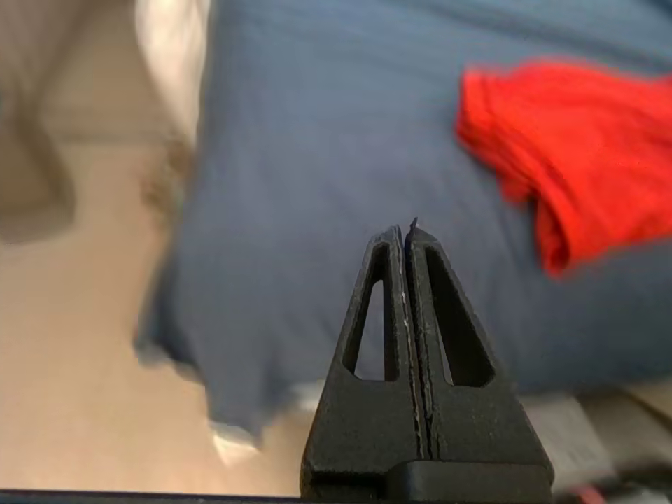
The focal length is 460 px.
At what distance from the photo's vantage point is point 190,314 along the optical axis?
1.224 feet

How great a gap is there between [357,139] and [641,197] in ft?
0.791

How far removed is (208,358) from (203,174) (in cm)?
15.4

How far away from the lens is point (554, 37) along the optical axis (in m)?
0.539

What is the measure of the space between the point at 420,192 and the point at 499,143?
7.8 cm

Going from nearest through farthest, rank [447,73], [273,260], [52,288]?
1. [273,260]
2. [447,73]
3. [52,288]

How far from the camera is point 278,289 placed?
14.05 inches

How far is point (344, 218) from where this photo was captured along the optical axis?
35.3 centimetres

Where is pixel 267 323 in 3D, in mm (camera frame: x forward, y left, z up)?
(368, 55, -57)

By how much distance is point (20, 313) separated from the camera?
108.4 cm

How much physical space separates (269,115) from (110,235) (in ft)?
3.225

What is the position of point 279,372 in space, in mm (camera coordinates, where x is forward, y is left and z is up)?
(406, 50, -107)

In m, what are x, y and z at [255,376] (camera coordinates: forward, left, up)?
(0.399, 0.070, -0.109)

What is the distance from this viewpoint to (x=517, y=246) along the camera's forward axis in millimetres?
367

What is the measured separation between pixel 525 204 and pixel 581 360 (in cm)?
18.5

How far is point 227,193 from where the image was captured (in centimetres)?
35.6

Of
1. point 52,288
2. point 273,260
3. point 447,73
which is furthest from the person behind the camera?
point 52,288

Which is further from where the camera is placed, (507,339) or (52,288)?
(52,288)

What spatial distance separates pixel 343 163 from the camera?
0.370 m

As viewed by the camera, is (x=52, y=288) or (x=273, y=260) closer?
(x=273, y=260)

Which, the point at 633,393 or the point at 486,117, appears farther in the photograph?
the point at 633,393

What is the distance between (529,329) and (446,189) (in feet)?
0.492

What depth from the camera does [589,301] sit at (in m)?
0.386
